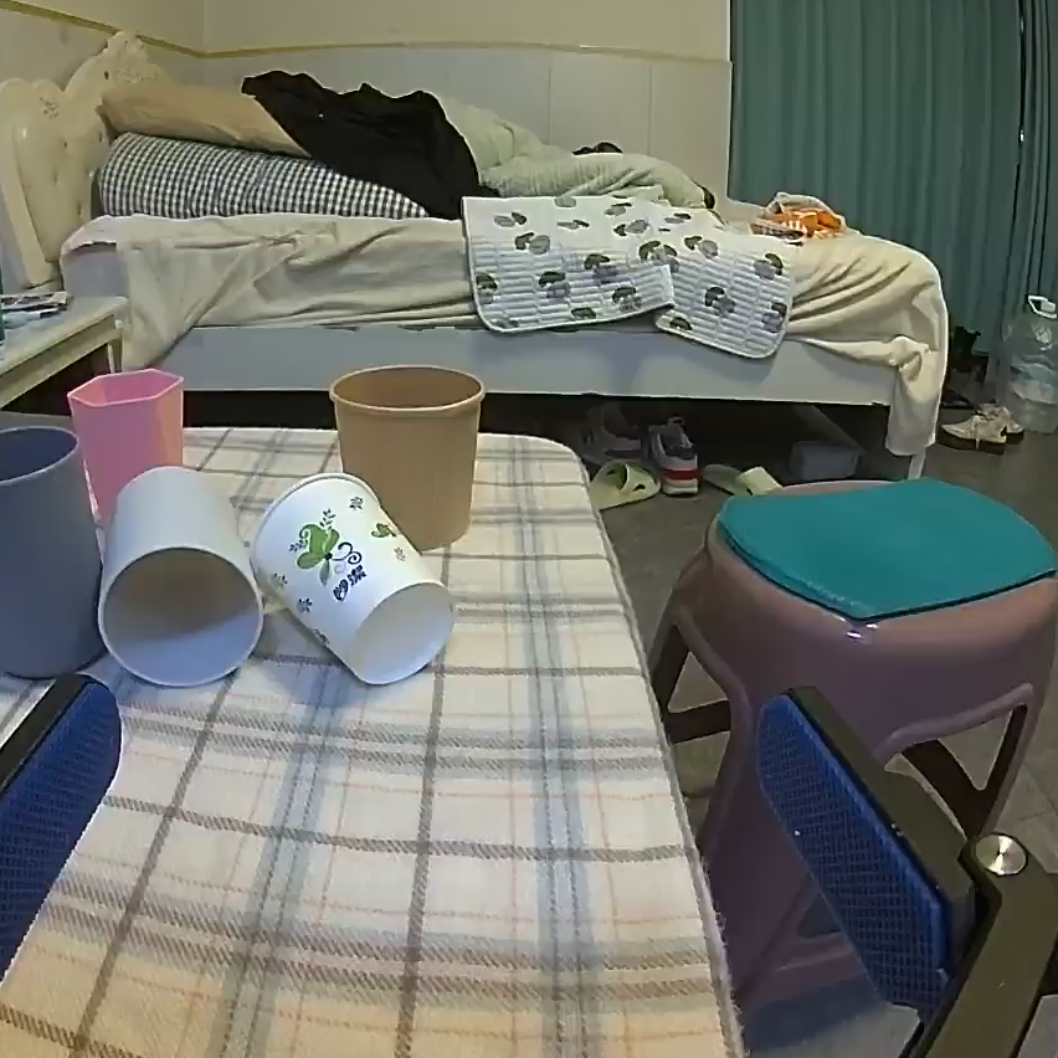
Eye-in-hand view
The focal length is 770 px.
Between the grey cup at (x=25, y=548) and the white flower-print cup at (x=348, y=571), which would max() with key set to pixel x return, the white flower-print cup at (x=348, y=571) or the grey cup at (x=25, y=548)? The white flower-print cup
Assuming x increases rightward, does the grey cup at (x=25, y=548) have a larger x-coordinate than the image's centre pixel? No
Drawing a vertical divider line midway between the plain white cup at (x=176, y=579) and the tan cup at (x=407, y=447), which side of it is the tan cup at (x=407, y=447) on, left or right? Right
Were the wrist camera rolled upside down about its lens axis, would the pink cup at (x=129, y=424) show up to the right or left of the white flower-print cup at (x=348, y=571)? Right
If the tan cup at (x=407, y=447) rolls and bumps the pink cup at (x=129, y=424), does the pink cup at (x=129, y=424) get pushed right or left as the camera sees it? Left
